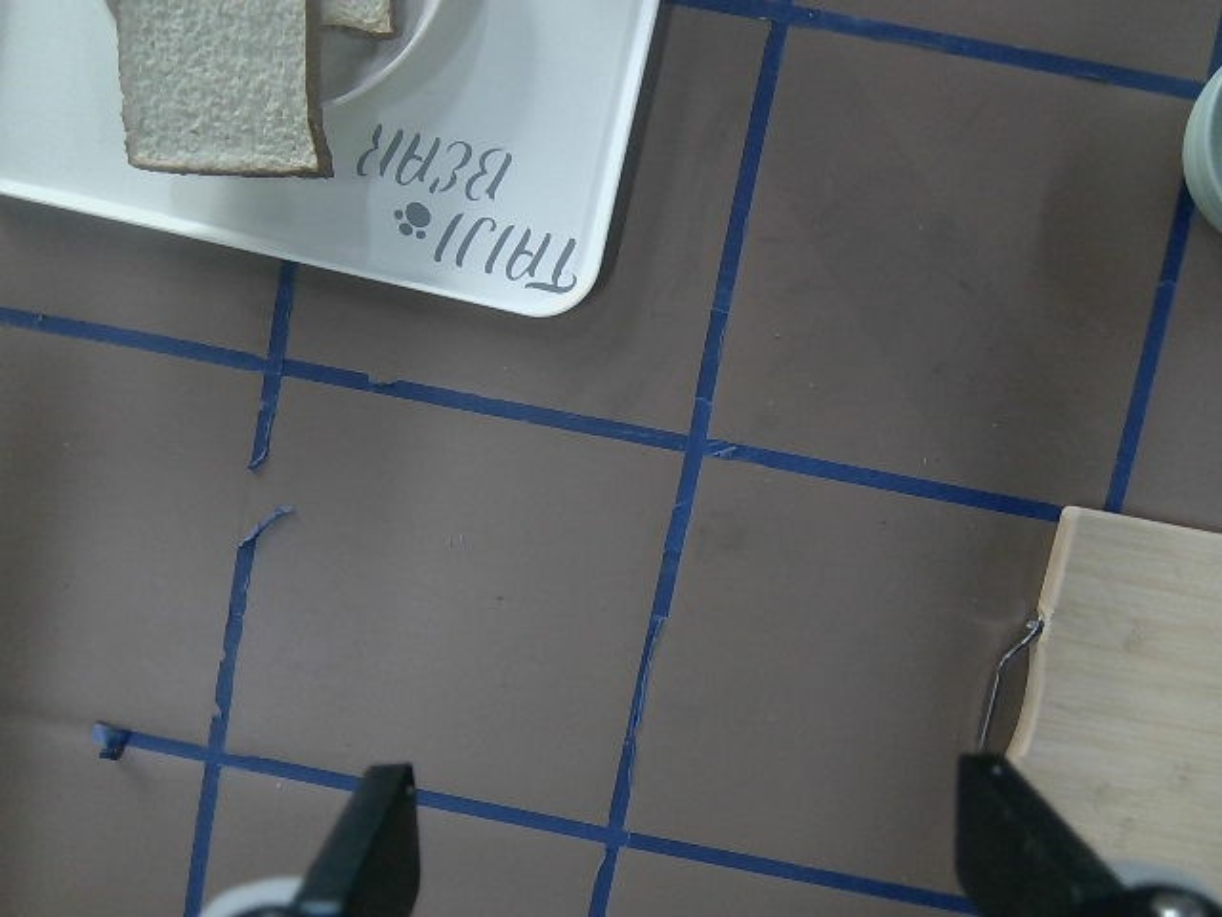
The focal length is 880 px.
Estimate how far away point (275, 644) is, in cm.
52.1
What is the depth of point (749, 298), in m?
0.49
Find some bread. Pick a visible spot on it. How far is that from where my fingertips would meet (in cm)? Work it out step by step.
Where the fingertips would meet: at (681, 784), depth: about 16.0 cm
Bread: at (218, 75), depth: about 42.4 cm
Forward = object depth - fingertip depth = 42.4 - 16.0 = 26.4 cm
Right of the fingertips: about -20.5 cm
Down from the fingertips: about -24.2 cm
Total distance = sqrt(forward^2 + right^2 + down^2) = sqrt(26.4^2 + (-20.5)^2 + (-24.2)^2) = 41.3 cm
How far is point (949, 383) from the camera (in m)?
0.49
